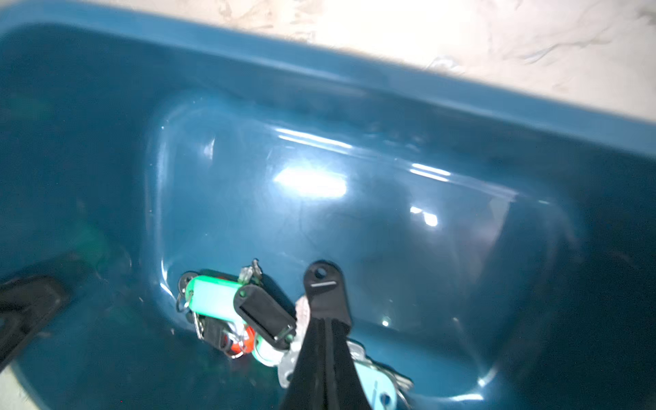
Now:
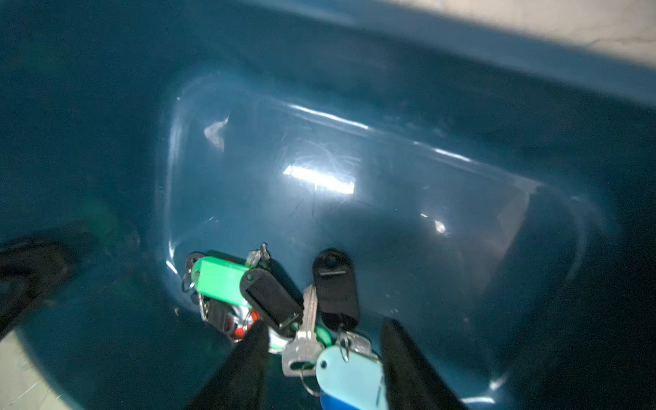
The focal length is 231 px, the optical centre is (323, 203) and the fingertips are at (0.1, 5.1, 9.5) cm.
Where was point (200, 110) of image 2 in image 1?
[186, 135]
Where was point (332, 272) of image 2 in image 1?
[323, 283]
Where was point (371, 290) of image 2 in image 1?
[362, 297]
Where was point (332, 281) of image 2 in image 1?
[323, 291]
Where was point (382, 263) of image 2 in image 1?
[372, 272]
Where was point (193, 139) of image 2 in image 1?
[180, 163]
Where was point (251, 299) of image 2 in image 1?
[245, 315]
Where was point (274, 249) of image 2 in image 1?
[266, 265]
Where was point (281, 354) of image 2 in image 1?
[277, 366]
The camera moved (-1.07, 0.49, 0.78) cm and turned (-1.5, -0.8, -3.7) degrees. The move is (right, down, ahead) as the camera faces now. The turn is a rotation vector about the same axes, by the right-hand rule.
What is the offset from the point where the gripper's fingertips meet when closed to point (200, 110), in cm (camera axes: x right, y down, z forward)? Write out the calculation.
Same point in image 1: (186, 135)
Lens distortion: small, but non-square pixels can throw off triangulation
Depth ≈ 12.4 cm
Right of the camera ≈ -6.6 cm
Down from the camera ≈ -4.6 cm
Offset = (right, down, depth) − fingertips = (-6.6, -4.6, 12.4) − (0.1, 5.1, 9.5) = (-6.7, -9.7, 2.9) cm
Between the fingers? no
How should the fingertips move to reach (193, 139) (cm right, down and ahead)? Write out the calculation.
Same point in image 1: (180, 163)
Lens distortion: small, but non-square pixels can throw off triangulation
Depth ≈ 12.8 cm
Right of the camera ≈ -7.2 cm
Down from the camera ≈ -3.3 cm
Offset = (right, down, depth) − fingertips = (-7.2, -3.3, 12.8) − (0.1, 5.1, 9.5) = (-7.3, -8.4, 3.3) cm
Between the fingers? no
